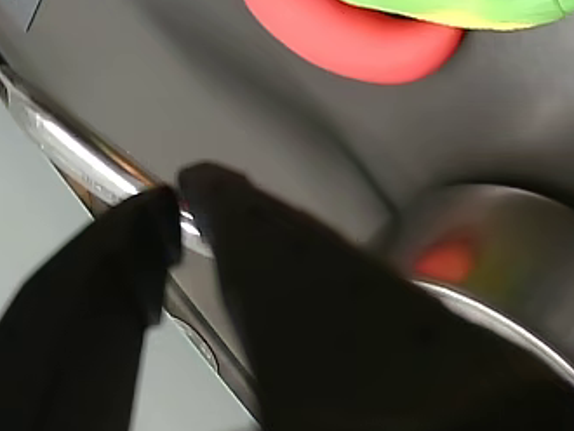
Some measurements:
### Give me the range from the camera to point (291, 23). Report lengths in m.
0.341

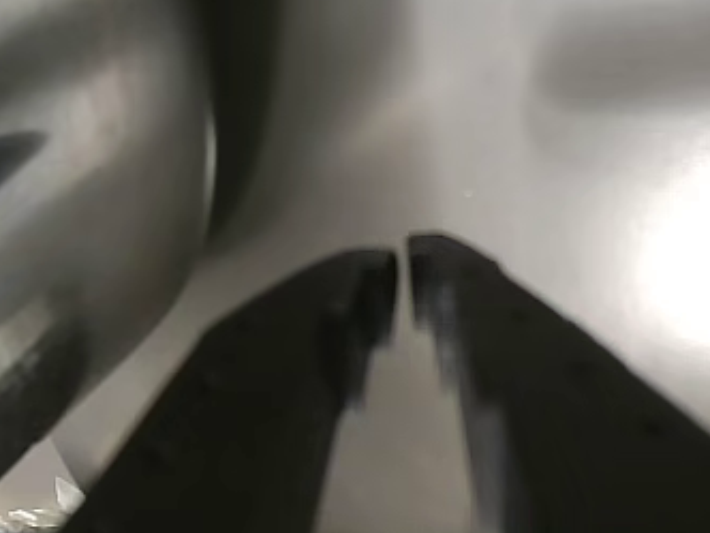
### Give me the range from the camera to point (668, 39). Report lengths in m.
0.118

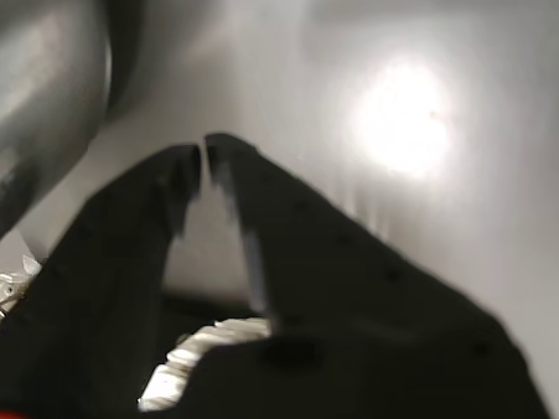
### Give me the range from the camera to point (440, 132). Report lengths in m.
0.139

